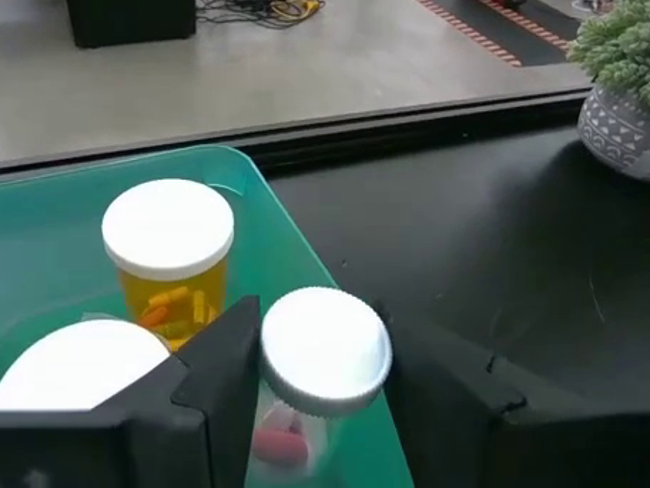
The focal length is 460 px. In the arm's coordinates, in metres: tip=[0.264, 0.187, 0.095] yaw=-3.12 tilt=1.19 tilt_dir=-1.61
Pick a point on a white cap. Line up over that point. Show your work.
White cap: at (325, 348)
Where the gripper would land: (320, 315)
Error right in the picture ~ -0.002 m
Error up in the picture ~ -0.018 m
Picture right, in the arm's axes = (cos(yaw), sin(yaw)) = (cos(-3.12), sin(-3.12)) = (-1.000, -0.022)
Picture up, in the arm's axes = (-sin(yaw), cos(yaw)) = (0.022, -1.000)
Move = error right * picture right + error up * picture up = -0.002 * (-1.000, -0.022) + (-0.018) * (0.022, -1.000) = (0.002, 0.018) m
New position = tip + move = (0.264, 0.187) + (0.002, 0.018) = (0.266, 0.205) m
Length of the move = sqrt(0.002**2 + 0.018**2) = 0.018 m
Already lined up (within 0.02 m)? 0.018 < 0.02, so yes
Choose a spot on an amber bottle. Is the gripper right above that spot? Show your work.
Amber bottle: at (168, 257)
Where the gripper would land: (320, 315)
Error right in the picture ~ -0.042 m
Error up in the picture ~ 0.037 m
Picture right, in the arm's axes = (cos(yaw), sin(yaw)) = (cos(-3.12), sin(-3.12)) = (-1.000, -0.022)
Picture up, in the arm's axes = (-sin(yaw), cos(yaw)) = (0.022, -1.000)
Move = error right * picture right + error up * picture up = -0.042 * (-1.000, -0.022) + 0.037 * (0.022, -1.000) = (0.043, -0.036) m
New position = tip + move = (0.264, 0.187) + (0.043, -0.036) = (0.307, 0.151) m
Length of the move = sqrt(0.043**2 + (-0.036)**2) = 0.056 m
Lined up (within 0.02 m)? 0.056 >= 0.02, so no
